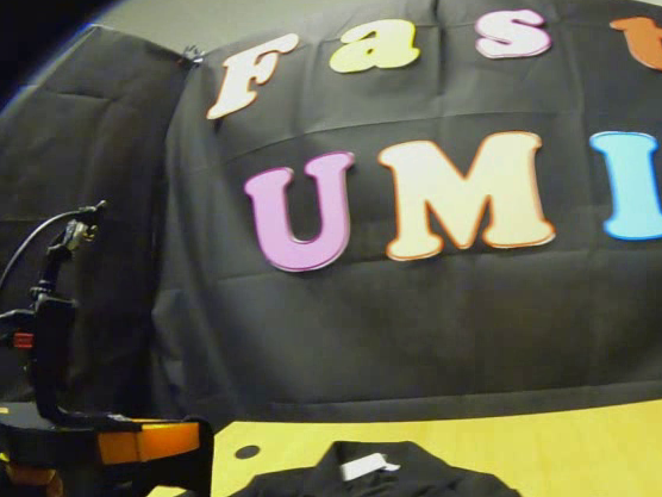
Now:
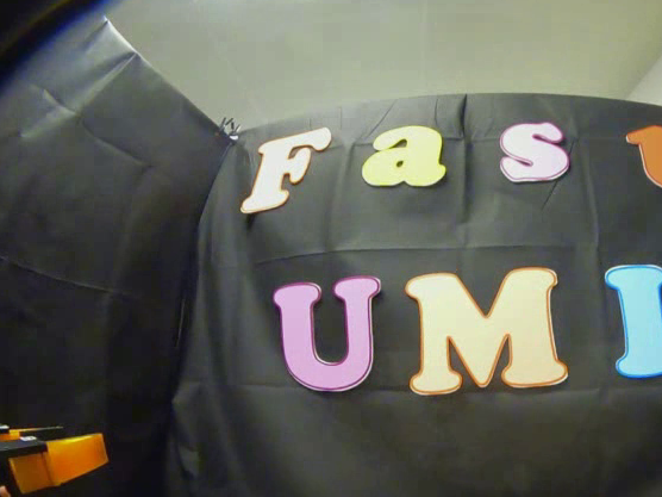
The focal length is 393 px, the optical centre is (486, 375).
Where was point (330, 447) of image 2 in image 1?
[312, 331]
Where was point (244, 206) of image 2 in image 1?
[211, 113]
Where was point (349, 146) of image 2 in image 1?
[316, 43]
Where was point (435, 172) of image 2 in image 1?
[407, 54]
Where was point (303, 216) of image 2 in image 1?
[271, 109]
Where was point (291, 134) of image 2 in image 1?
[256, 44]
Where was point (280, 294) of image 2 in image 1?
[251, 184]
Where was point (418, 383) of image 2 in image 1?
[396, 249]
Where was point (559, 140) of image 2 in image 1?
[539, 23]
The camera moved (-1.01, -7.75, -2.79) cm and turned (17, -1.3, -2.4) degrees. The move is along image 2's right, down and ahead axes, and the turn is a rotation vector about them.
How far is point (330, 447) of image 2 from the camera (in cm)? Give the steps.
Same point in image 1: (312, 331)
Lens distortion: too large to triangulate
Depth by eye ~ 89.3 cm
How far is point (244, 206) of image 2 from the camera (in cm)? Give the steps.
Same point in image 1: (211, 113)
Lens distortion: too large to triangulate
Depth by eye ~ 91.1 cm
